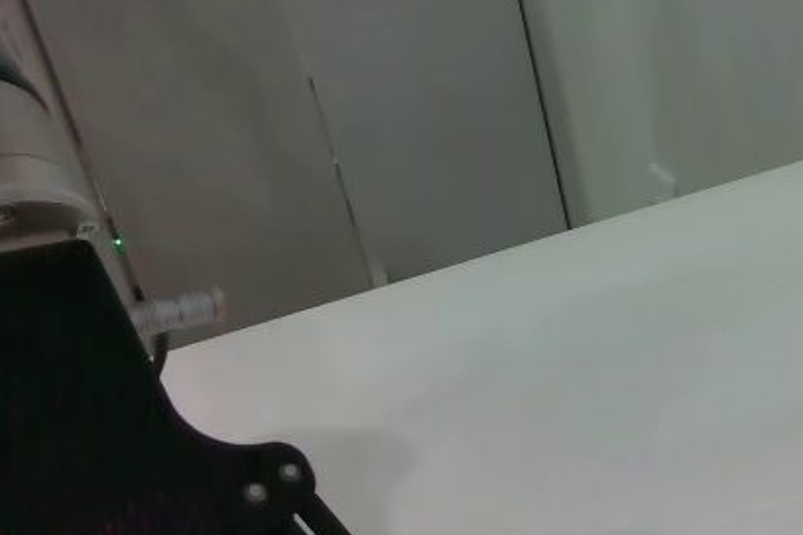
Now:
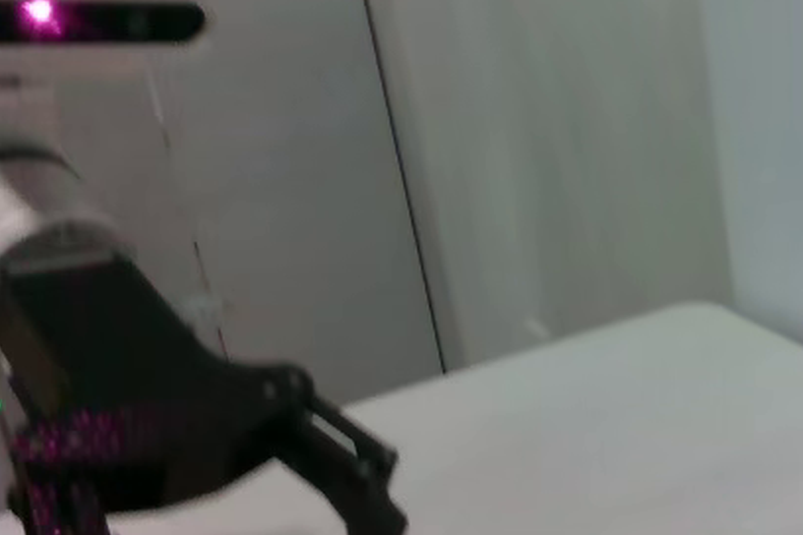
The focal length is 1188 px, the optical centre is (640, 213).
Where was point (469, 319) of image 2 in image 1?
[590, 161]
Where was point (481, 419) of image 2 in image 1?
[592, 295]
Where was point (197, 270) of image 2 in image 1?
[313, 107]
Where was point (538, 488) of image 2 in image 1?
[658, 387]
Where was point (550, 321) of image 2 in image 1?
[674, 166]
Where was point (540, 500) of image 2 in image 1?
[661, 403]
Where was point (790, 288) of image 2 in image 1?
out of view
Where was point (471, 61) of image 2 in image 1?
out of view
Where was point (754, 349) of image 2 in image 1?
out of view
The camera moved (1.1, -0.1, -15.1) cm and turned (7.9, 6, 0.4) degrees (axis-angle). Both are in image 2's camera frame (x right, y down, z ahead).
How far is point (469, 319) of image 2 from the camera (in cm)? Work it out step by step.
Same point in image 1: (590, 161)
Lens distortion: small
With the camera's turn undone = (590, 161) rotated by (-7.9, -6, -0.4) degrees = (464, 326)
Parallax in y = 326 − 319 = 7 px, too small to triangulate
Depth ≈ 225.6 cm
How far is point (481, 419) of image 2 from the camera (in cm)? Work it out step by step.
Same point in image 1: (592, 295)
Lens distortion: small
With the camera's turn undone = (592, 295) rotated by (-7.9, -6, -0.4) degrees = (465, 465)
Parallax in y = 465 − 419 = 46 px
Pixels from centre = 465 − 213 = 252 px
Depth = (focal length × move down − pixels from centre × move ahead) ÷ parallax = (1188 × (-0.1) − 252 × (-15.1)) ÷ 46 = (-118.8 − (-3805.2)) ÷ 46 = 3686.4 ÷ 46 = 80.1 cm
